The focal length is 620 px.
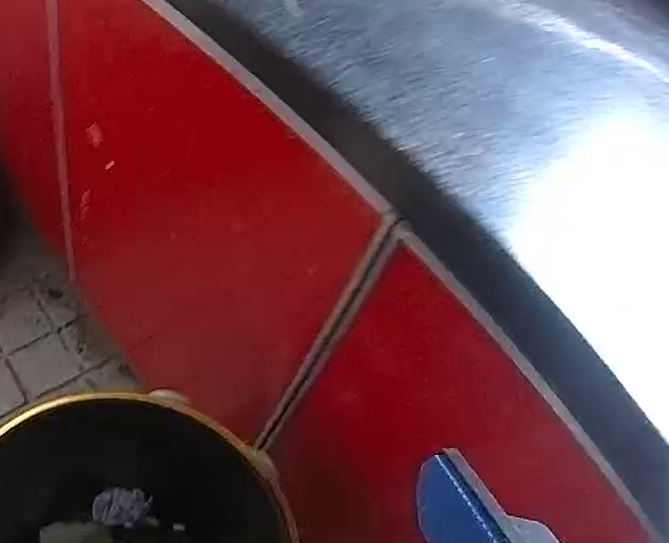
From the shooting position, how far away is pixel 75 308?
3.241 feet

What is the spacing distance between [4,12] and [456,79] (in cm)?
57.3

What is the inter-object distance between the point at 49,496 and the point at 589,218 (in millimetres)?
498

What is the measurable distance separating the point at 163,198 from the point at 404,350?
263mm

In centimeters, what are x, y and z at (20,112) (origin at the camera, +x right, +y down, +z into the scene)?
(-39.4, -21.1, 70.8)

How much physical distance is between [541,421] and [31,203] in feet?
2.737

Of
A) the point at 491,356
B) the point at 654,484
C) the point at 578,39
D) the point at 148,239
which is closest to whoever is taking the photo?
the point at 654,484

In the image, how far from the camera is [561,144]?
10.81 inches

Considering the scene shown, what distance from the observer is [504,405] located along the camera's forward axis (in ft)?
1.004

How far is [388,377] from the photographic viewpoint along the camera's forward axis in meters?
0.379

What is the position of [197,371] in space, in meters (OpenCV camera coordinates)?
(-0.141, 0.105, 0.632)

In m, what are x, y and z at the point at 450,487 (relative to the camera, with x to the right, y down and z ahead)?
(0.023, 0.039, 0.108)

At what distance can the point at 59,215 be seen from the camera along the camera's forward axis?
780mm

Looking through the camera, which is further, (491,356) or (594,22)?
(594,22)

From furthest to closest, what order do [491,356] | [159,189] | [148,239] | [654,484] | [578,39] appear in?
[148,239]
[159,189]
[578,39]
[491,356]
[654,484]

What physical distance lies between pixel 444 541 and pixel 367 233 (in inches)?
9.37

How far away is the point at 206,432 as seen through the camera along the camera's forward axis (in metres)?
0.426

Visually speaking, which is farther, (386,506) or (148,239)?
(148,239)

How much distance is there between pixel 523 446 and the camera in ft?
1.001

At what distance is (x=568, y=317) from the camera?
21.4 centimetres

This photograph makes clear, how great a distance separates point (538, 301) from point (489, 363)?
0.290 feet

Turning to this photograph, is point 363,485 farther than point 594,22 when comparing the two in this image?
Yes

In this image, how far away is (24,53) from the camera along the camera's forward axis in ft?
1.980
